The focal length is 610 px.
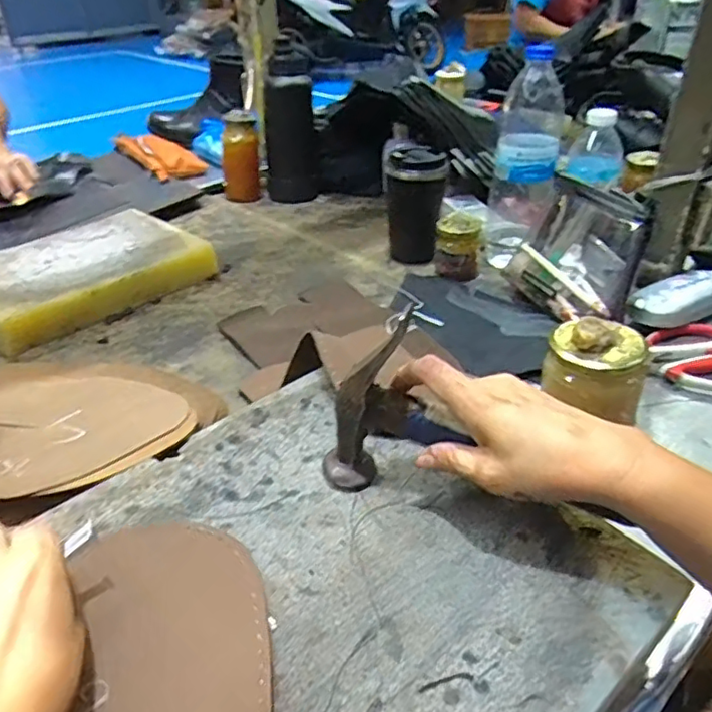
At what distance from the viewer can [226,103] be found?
122.8 cm

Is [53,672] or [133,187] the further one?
[133,187]

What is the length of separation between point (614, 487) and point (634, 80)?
1129 millimetres

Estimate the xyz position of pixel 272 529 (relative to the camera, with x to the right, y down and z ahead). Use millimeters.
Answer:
(-52, 109, 379)

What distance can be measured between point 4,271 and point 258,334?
372 millimetres

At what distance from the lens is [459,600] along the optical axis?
0.338 metres

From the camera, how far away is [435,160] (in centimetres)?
82.2

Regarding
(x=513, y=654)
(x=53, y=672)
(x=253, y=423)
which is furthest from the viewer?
(x=253, y=423)

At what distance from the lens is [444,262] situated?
0.824 m

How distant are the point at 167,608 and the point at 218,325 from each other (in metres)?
0.455

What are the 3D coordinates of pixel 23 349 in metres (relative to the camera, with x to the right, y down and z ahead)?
(-0.388, -0.008, 0.708)

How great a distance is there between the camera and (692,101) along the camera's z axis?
0.683 metres

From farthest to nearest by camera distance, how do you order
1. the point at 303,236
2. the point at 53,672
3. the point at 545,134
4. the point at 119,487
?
the point at 303,236 > the point at 545,134 > the point at 119,487 > the point at 53,672

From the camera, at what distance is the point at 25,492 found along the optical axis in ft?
1.562

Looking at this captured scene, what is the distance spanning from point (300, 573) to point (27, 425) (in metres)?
0.315

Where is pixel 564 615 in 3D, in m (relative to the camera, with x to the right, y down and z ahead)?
(0.112, 0.139, 0.326)

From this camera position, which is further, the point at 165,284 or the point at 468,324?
the point at 165,284

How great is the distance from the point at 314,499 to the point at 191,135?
3.626ft

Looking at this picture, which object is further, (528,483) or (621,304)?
(621,304)

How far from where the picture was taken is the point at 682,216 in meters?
0.692

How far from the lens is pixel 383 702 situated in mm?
295

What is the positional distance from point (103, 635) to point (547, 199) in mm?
840

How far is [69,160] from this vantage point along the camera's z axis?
1.159 metres
